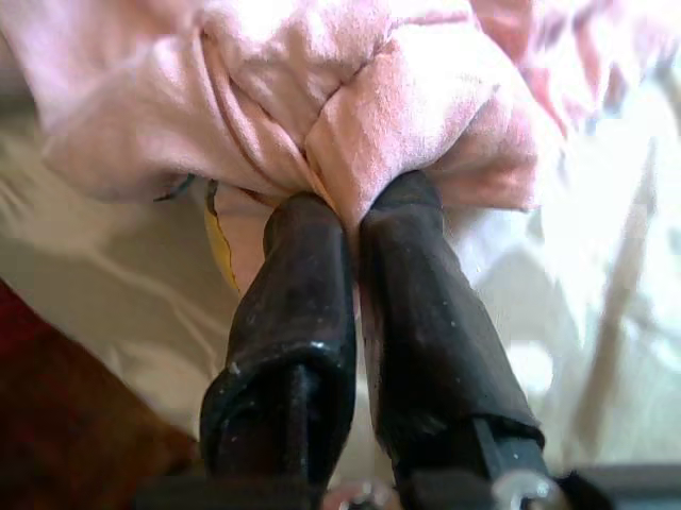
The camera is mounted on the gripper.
pixel (52,201) camera range: 17.9 cm
camera-to-pixel (258,204) distance: 10.0 cm
pixel (258,204) to pixel (173,381) dist: 11.5 cm
